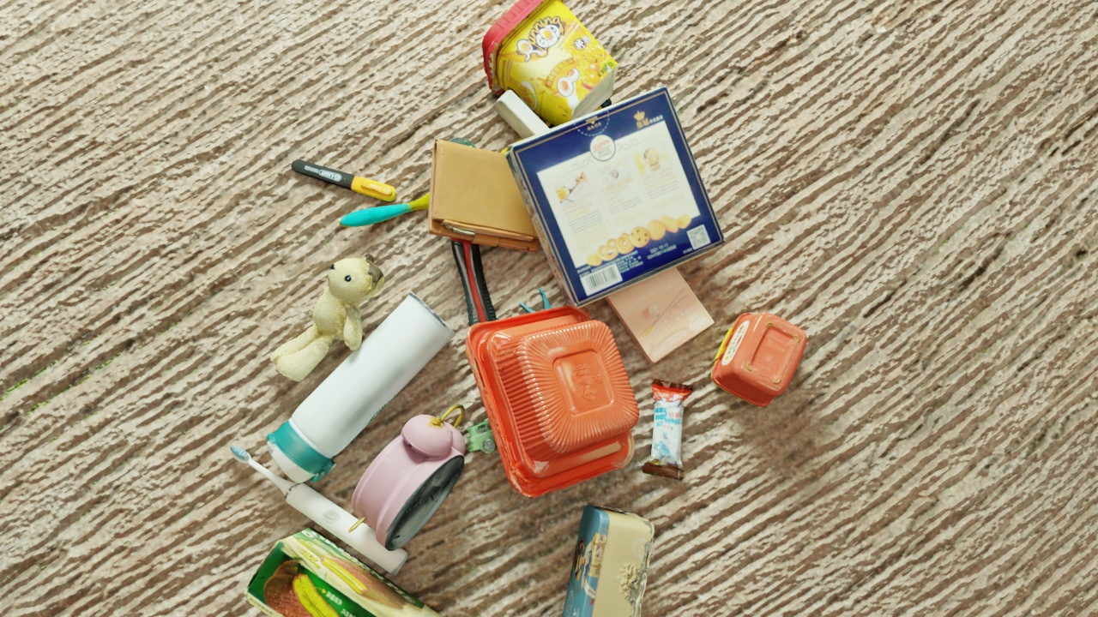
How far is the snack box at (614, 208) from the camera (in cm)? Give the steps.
Edge pixels: (585, 116), (650, 277)
Real span parallel to the image plane ≈ 18.5 cm
Span in the image = √((650 - 585)² + (277 - 116)²) = 174 px
Focal length ≈ 790 px
Depth = focal length × real span / span in the image = 790 × 18.5 / 174 = 84.0 cm
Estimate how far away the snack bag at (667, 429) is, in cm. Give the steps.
Edge pixels: (673, 382), (663, 477)
Real span parallel to the image plane ≈ 10.3 cm
Span in the image = √((673 - 663)² + (477 - 382)²) = 96 px
Depth = focal length × real span / span in the image = 790 × 10.3 / 96 = 84.8 cm
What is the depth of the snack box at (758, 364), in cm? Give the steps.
Edge pixels: (780, 317), (738, 397)
Real span parallel to the image plane ≈ 9.7 cm
Span in the image = √((780 - 738)² + (397 - 317)²) = 90 px
Depth = focal length × real span / span in the image = 790 × 9.7 / 90 = 85.1 cm
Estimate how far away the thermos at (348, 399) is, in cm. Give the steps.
Edge pixels: (282, 470), (437, 315)
Real span parallel to the image plane ≈ 23.1 cm
Span in the image = √((437 - 282)² + (470 - 315)²) = 219 px
Depth = focal length × real span / span in the image = 790 × 23.1 / 219 = 83.3 cm
